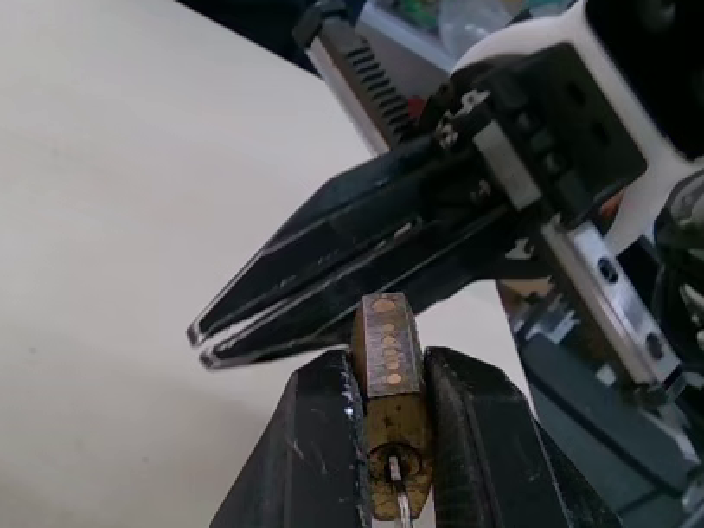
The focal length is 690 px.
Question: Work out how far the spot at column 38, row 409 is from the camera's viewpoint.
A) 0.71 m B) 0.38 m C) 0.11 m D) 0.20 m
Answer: D) 0.20 m

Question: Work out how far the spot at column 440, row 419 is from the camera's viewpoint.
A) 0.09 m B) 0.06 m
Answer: A) 0.09 m

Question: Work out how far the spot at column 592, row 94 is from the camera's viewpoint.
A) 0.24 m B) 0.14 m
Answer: B) 0.14 m

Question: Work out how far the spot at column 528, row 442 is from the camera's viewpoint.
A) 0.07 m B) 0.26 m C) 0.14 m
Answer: A) 0.07 m

